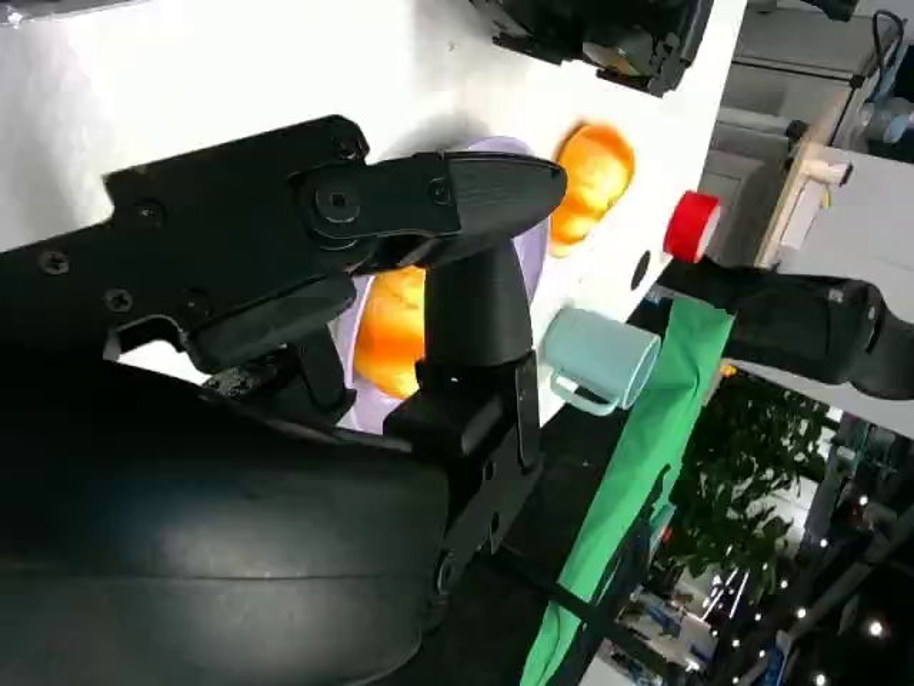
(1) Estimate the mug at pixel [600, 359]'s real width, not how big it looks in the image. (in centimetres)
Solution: I'd estimate 10.9cm.
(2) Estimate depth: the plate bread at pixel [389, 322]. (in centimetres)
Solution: That's 27.7cm.
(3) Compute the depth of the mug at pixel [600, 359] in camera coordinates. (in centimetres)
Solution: Maybe 52.4cm.
